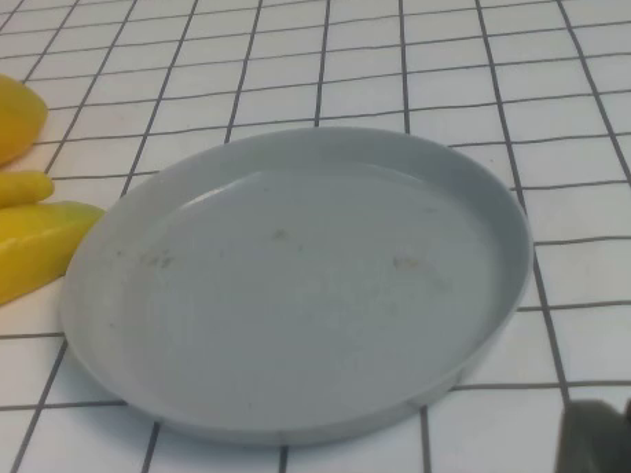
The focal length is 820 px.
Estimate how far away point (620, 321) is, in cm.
30.8
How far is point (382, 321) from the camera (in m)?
0.32
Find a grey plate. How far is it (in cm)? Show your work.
Location: (297, 286)
Edges: (65, 286), (524, 286)
Apparent size = 524 − 65 = 459 px
Actual size ≈ 18.2 cm
Distance from the camera = focal length × actual size ÷ apparent size = 820 × 18.2 ÷ 459 = 32.5 cm
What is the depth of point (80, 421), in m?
0.30
